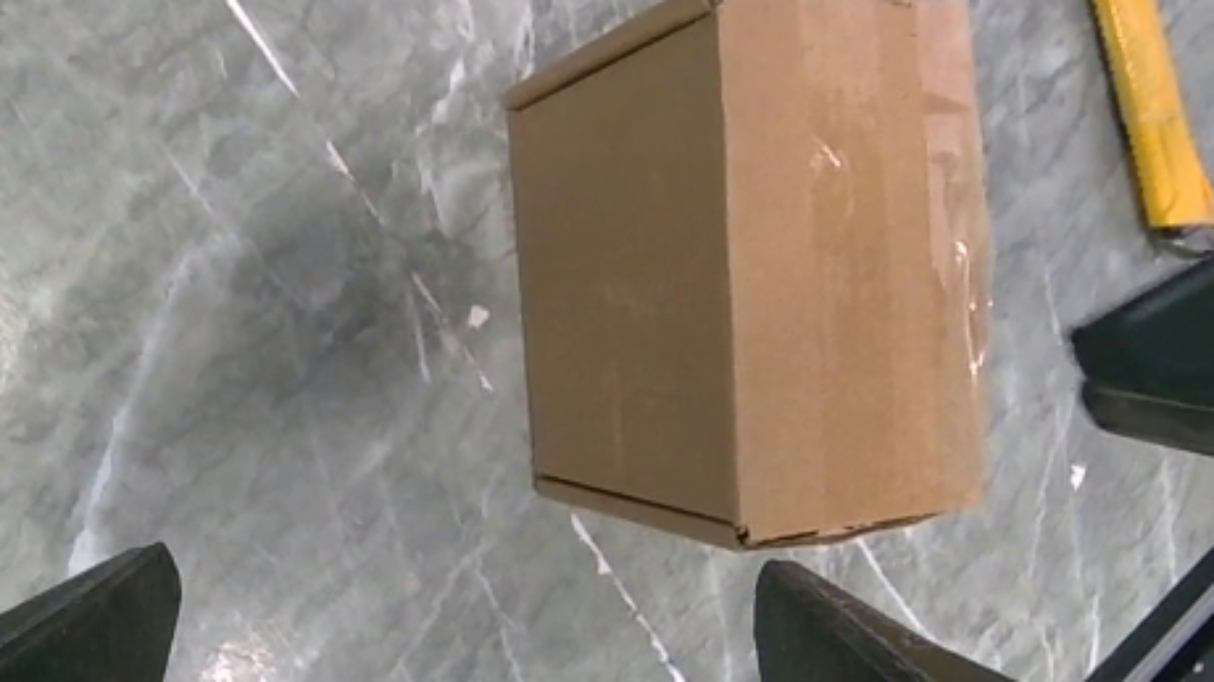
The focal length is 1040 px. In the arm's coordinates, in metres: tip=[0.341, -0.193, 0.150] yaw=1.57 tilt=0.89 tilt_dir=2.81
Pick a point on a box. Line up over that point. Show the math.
Box: at (749, 175)
Going straight down, the gripper lands at: (294, 496)
Gap right in the picture: about 0.069 m
Gap up in the picture: about 0.070 m
Picture right, in the arm's axes = (cos(yaw), sin(yaw)) = (cos(1.57), sin(1.57)) = (0.001, 1.000)
Picture up, in the arm's axes = (-sin(yaw), cos(yaw)) = (-1.000, 0.001)
Move = gap right * picture right + gap up * picture up = 0.069 * (0.001, 1.000) + 0.070 * (-1.000, 0.001) = (-0.070, 0.069) m
New position = tip + move = (0.341, -0.193) + (-0.070, 0.069) = (0.271, -0.124) m
Length of the move = sqrt((-0.070)^2 + 0.069^2) = 0.098 m
Already lined up (within 0.02 m)? 0.098 >= 0.02, so no
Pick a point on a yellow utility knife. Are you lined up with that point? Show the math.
Yellow utility knife: at (1181, 206)
Going straight down, the gripper lands at: (294, 496)
Gap right in the picture: about 0.314 m
Gap up in the picture: about 0.099 m
Picture right, in the arm's axes = (cos(yaw), sin(yaw)) = (cos(1.57), sin(1.57)) = (0.001, 1.000)
Picture up, in the arm's axes = (-sin(yaw), cos(yaw)) = (-1.000, 0.001)
Move = gap right * picture right + gap up * picture up = 0.314 * (0.001, 1.000) + 0.099 * (-1.000, 0.001) = (-0.099, 0.314) m
New position = tip + move = (0.341, -0.193) + (-0.099, 0.314) = (0.242, 0.121) m
Length of the move = sqrt((-0.099)^2 + 0.314^2) = 0.329 m
Lined up (within 0.02 m)? 0.329 >= 0.02, so no
